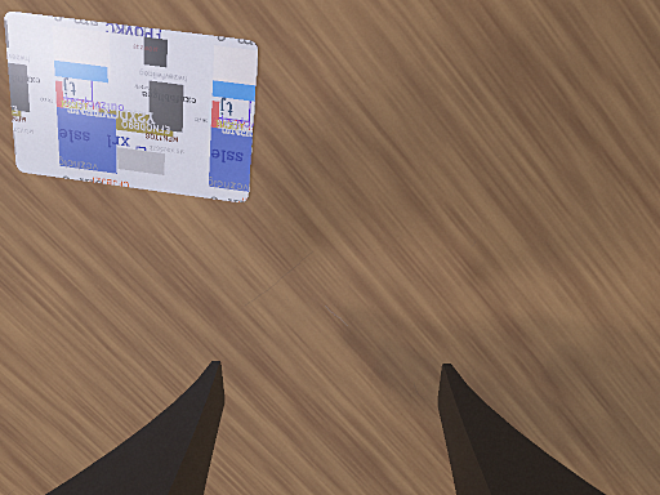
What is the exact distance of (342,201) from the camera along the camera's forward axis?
0.182m

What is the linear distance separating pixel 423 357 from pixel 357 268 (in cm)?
4.3

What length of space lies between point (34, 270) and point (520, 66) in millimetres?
191

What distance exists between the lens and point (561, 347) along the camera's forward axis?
7.53 inches

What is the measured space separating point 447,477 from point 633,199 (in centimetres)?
12.9

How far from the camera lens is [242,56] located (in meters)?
0.169

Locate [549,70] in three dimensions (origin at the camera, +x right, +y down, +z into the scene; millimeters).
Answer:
(68, -55, 162)

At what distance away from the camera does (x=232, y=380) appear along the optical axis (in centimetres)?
21.0

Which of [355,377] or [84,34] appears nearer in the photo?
[84,34]

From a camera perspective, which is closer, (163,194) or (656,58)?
(656,58)

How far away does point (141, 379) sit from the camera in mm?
214

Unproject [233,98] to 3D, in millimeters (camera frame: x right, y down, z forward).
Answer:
(-32, -50, 174)

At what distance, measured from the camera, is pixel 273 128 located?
0.176 m

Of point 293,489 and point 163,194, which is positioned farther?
point 293,489

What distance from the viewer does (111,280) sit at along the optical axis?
0.659 ft

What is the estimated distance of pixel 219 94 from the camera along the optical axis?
0.570 ft

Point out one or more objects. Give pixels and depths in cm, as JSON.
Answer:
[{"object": "card", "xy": [132, 105], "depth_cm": 17.8}]

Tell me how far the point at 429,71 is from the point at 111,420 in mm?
189
